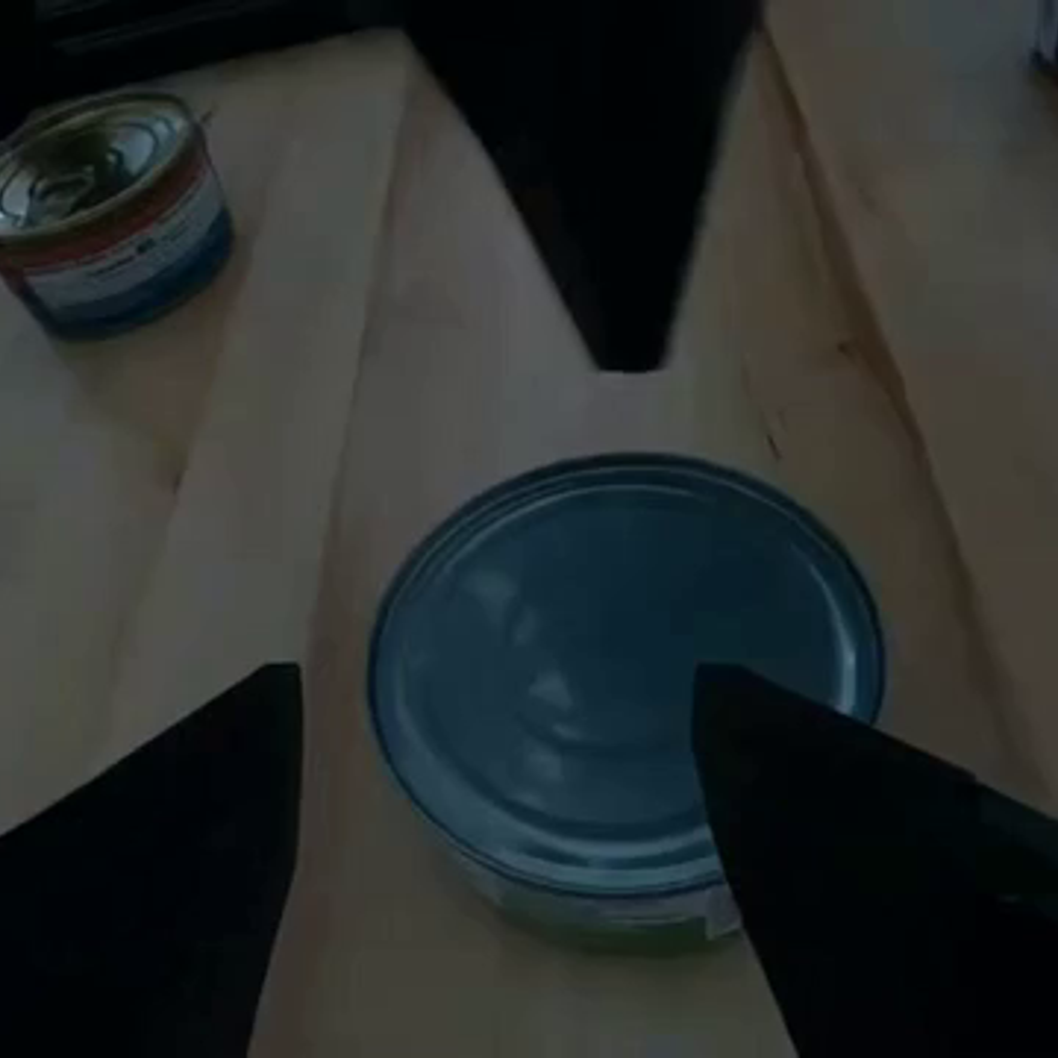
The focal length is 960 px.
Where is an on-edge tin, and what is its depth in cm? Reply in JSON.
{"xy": [89, 207], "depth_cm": 29.4}
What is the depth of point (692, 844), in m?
0.138
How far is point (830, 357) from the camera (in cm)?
23.4
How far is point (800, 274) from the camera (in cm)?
25.6
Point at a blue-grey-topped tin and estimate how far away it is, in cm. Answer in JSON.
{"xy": [736, 583], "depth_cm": 16.1}
